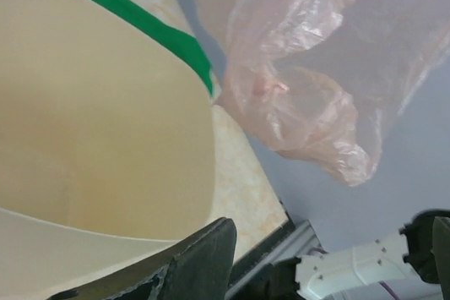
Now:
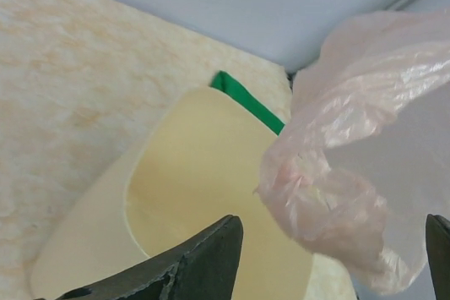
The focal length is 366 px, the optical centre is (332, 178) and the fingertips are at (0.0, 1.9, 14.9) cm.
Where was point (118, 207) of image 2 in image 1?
out of view
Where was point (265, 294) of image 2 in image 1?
[169, 218]
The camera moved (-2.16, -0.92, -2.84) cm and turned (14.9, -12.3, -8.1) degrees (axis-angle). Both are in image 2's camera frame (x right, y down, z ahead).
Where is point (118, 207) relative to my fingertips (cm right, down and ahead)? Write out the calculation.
In image 1: out of view, so can't triangulate
Estimated depth ≈ 27.8 cm
Right of the camera = (x − centre x) × depth / focal length = (118 − 332) × 27.8 / 366 = -16.3 cm
Down from the camera = (y − centre y) × depth / focal length = (207 − 178) × 27.8 / 366 = 2.2 cm
Offset = (right, down, depth) − fingertips = (-16.3, 2.2, 27.8) − (0.0, 1.9, 14.9) = (-16.3, 0.3, 12.9) cm
Between the fingers? no
